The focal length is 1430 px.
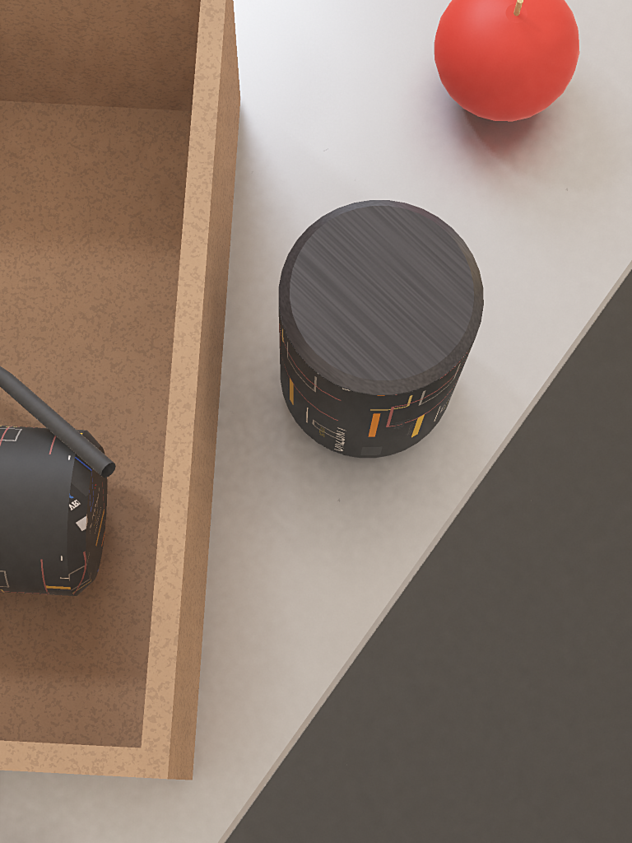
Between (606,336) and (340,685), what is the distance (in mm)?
459

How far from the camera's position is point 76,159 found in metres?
0.638

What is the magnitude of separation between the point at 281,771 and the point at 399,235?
0.969 m

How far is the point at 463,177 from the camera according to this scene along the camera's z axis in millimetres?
642

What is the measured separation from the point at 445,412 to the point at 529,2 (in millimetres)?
175

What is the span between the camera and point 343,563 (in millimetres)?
598

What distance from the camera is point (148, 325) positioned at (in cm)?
61.9

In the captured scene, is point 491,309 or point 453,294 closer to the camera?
point 453,294

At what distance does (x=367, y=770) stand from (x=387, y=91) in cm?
89.1

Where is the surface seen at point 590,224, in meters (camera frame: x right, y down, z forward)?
(0.122, -0.088, 0.637)

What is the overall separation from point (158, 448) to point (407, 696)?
86.3 cm

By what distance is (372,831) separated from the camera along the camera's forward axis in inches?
54.41

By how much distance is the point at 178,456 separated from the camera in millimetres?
486

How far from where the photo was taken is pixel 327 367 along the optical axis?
506 millimetres

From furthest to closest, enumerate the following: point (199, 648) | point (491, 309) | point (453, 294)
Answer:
point (491, 309) > point (199, 648) > point (453, 294)

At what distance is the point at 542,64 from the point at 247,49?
13.9cm

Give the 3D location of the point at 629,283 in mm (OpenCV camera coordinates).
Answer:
(334, -147, 1524)

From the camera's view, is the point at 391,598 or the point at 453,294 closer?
the point at 453,294

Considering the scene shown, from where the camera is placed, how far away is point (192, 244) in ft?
1.655

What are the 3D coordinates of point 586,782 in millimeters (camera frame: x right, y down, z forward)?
(263, 352, 1397)

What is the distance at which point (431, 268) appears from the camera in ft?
1.687

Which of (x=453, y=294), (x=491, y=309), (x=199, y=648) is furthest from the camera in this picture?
(x=491, y=309)
